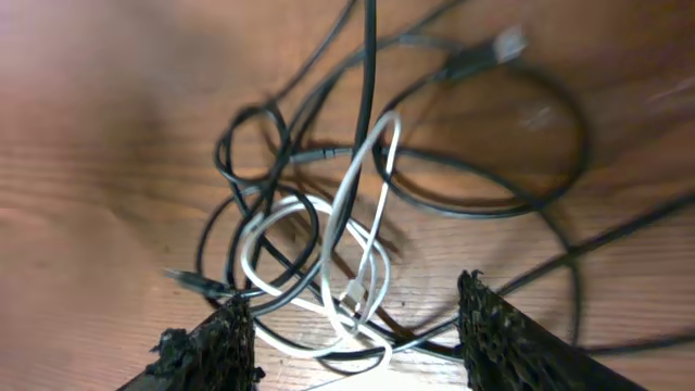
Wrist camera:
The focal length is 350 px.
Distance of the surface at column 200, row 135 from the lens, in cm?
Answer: roughly 25.8cm
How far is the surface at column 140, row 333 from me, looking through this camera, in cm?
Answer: roughly 26.9cm
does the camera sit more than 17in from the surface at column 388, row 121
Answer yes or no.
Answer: no
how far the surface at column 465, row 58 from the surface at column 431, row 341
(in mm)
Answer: roughly 158mm
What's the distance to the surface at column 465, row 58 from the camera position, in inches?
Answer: roughly 7.7in
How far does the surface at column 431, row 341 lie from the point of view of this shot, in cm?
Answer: roughly 19.4cm
